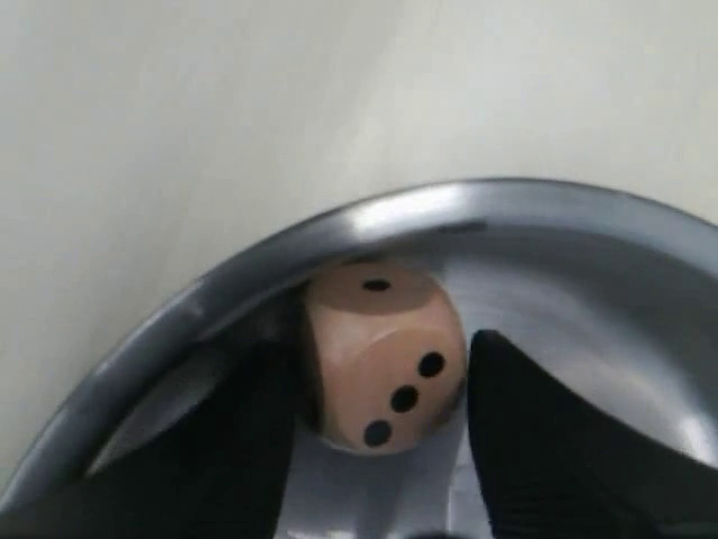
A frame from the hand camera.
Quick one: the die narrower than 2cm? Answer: No
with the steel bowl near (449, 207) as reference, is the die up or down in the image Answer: down
